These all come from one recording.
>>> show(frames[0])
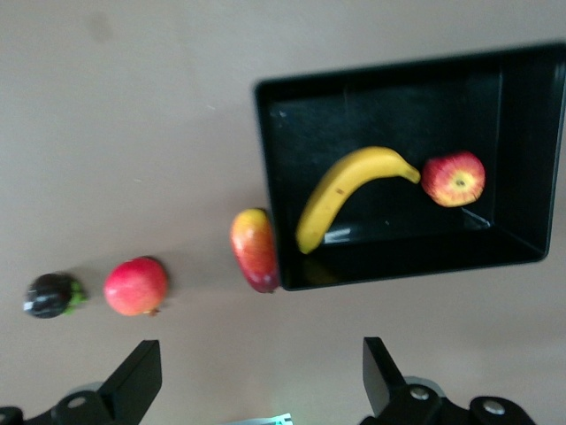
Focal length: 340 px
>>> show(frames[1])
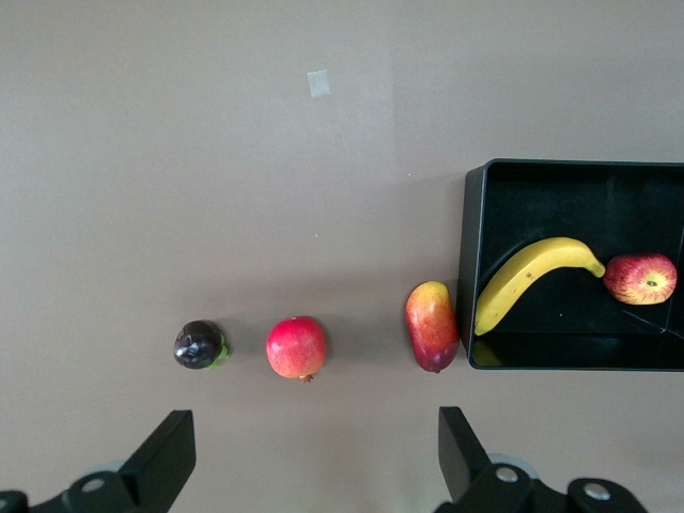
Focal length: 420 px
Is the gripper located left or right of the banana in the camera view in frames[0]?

Left.

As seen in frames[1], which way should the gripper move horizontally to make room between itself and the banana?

Left.

